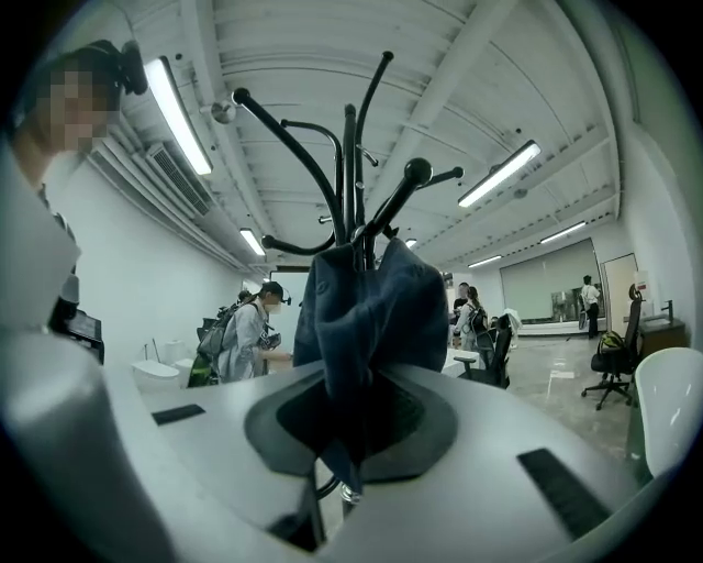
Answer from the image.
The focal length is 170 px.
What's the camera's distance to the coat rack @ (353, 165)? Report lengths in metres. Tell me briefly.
0.23 meters, roughly.
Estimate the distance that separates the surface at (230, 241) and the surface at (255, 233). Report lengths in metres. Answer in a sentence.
They're about 0.92 meters apart.
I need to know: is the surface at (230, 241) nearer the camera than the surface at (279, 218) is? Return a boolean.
False
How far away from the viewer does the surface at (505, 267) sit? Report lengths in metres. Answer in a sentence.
The depth is 4.20 meters.
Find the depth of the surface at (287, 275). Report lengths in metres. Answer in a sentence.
The depth is 1.80 meters.
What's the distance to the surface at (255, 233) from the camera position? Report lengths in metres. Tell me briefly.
Maybe 3.19 meters.
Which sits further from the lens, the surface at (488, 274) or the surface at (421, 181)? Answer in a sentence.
It's the surface at (488, 274).
